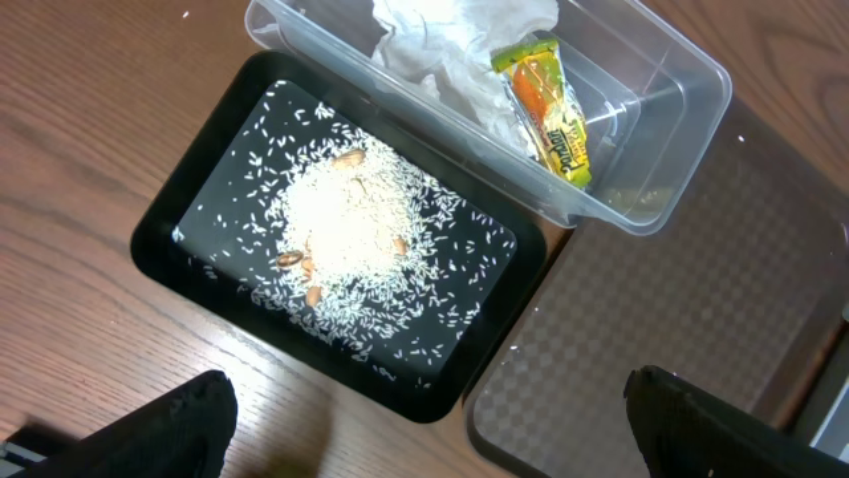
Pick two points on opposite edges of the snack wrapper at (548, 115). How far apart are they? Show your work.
True size ≈ 4.7 cm
Edges: (525, 124), (579, 105)
Apparent size = √((579 - 525)² + (124 - 105)²) = 57 px
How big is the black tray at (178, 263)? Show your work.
True size ≈ 29.7 cm
Edges: (192, 143), (499, 343)
Apparent size = √((499 - 192)² + (343 - 143)²) = 366 px
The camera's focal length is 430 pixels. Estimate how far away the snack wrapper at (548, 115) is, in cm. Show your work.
Distance = focal length · true size / apparent size = 430 · 4.7 / 57 = 35.5 cm
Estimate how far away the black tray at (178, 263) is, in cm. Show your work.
Distance = focal length · true size / apparent size = 430 · 29.7 / 366 = 34.9 cm
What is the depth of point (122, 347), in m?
0.337
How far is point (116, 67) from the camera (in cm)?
32.1
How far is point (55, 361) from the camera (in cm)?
32.9
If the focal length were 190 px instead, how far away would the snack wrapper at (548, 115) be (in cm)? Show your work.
Distance = focal length · true size / apparent size = 190 · 4.7 / 57 = 15.7 cm
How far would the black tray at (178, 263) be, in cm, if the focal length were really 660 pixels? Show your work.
Distance = focal length · true size / apparent size = 660 · 29.7 / 366 = 53.6 cm
